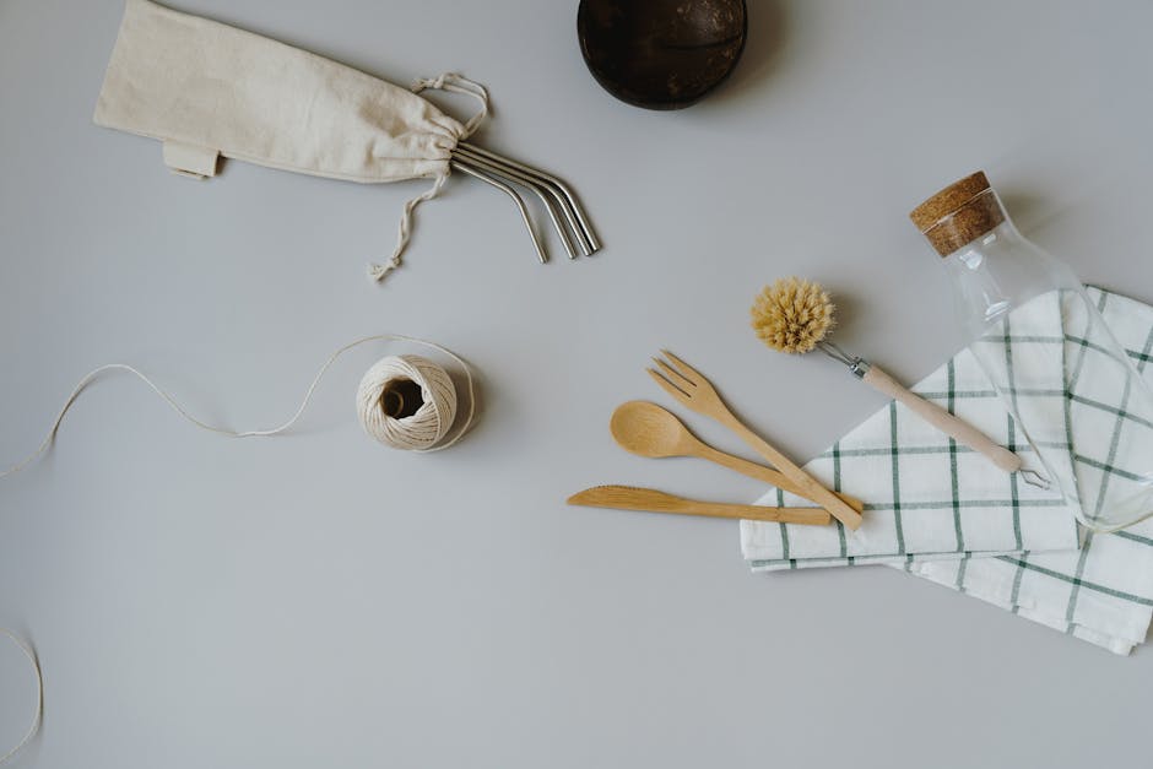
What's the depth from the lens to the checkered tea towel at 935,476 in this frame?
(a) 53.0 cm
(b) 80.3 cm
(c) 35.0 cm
b
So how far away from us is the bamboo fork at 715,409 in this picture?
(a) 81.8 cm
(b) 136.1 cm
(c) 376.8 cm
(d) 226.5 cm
a
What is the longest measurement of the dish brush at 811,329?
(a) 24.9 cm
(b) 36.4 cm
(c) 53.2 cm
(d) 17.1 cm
a
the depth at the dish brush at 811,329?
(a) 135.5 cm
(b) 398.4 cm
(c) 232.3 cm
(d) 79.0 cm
d
